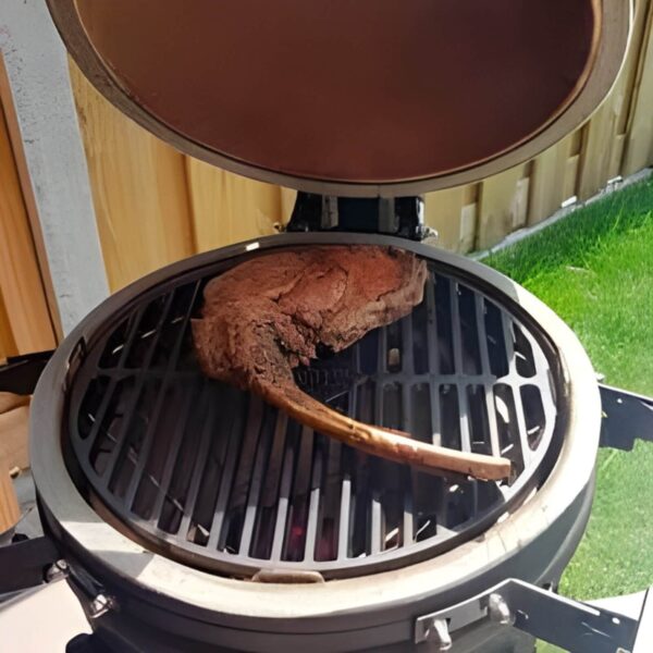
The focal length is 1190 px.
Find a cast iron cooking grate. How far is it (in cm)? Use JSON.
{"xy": [295, 471], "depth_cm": 108.5}
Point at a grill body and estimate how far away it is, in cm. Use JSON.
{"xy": [349, 582], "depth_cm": 96.6}
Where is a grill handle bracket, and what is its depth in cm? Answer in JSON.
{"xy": [534, 619], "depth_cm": 95.6}
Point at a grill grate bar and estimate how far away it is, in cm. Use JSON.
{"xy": [158, 402], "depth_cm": 115.2}
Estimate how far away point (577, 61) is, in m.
1.118
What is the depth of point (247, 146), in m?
1.298
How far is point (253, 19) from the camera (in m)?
1.185
